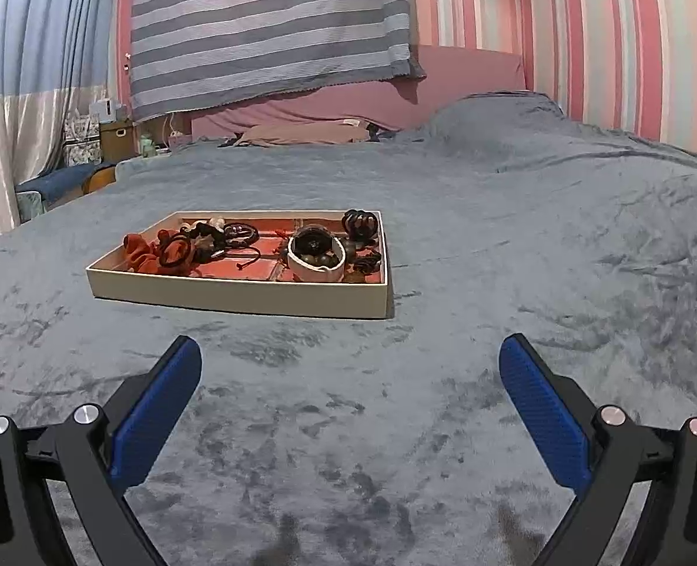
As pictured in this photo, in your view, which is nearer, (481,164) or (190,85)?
(481,164)

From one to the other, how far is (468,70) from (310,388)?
2.07m

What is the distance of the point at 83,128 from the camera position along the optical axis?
161.2 cm

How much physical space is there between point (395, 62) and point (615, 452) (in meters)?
1.97

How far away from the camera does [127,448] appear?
6.4cm

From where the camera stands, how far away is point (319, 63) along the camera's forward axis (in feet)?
5.58

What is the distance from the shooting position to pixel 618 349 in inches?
9.83

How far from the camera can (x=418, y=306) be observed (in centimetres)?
34.5

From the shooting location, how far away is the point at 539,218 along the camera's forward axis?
1.658 ft

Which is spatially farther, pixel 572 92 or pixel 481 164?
pixel 572 92

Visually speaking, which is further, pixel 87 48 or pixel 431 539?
pixel 87 48

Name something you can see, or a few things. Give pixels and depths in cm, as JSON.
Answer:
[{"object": "tray", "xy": [241, 297], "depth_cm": 32.6}]

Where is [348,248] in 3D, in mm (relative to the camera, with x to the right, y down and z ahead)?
(0, -42, 439)

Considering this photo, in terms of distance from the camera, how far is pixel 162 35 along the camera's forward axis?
1581 mm

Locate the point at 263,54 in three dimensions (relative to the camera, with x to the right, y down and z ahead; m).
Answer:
(-0.473, -1.237, 1.670)

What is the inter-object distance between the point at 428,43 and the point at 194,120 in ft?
4.81

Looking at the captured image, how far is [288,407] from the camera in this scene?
0.23m

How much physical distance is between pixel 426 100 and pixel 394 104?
18.5 centimetres
